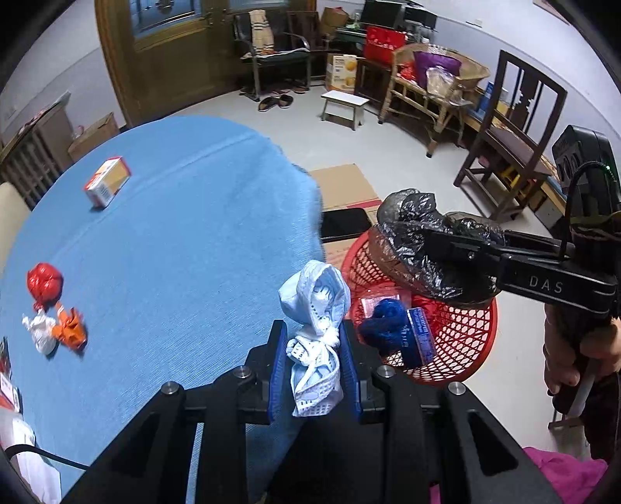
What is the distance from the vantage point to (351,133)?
57.99 inches

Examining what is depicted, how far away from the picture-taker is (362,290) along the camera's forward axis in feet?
1.328

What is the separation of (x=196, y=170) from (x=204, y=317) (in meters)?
0.233

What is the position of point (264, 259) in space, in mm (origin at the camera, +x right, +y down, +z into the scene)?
(-45, -6, 235)

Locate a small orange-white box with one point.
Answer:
[107, 186]

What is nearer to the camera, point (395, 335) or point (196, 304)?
point (196, 304)

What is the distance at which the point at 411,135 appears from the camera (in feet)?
4.966

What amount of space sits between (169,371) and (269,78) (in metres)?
2.906

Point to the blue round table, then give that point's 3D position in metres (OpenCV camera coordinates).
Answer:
[175, 240], at (-0.158, -0.030, 0.247)

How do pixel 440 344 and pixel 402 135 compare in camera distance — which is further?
pixel 402 135

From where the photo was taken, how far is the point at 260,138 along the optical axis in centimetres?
35.8

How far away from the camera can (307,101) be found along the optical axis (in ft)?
5.796

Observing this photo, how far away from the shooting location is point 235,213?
0.265m

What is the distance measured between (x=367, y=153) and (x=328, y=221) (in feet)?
3.636

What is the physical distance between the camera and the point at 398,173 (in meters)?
1.261

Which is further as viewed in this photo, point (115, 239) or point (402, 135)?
point (402, 135)

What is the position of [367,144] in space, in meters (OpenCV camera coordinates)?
(0.380, -0.808, 1.404)

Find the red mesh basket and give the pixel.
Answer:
[458, 341]

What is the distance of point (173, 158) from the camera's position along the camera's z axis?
13.22 inches

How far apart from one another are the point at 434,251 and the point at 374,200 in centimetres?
42.0
